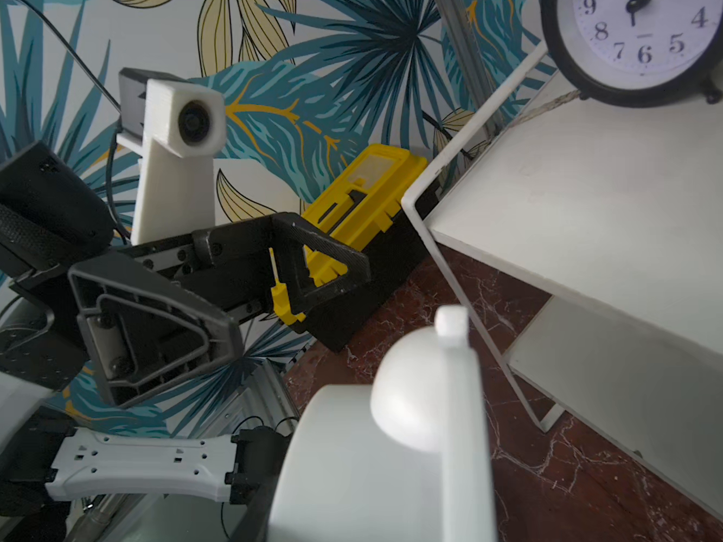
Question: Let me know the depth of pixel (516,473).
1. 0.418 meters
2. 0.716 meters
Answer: 1

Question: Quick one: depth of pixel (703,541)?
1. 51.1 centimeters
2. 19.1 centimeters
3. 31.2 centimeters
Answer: 3

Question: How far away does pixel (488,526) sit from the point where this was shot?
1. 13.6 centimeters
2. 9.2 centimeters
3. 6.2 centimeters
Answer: 3

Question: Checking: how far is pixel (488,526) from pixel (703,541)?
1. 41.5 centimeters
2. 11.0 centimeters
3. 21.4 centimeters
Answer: 1

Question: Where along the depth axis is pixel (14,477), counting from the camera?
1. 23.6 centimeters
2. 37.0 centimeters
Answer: 2

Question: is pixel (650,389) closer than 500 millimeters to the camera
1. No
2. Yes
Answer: 2

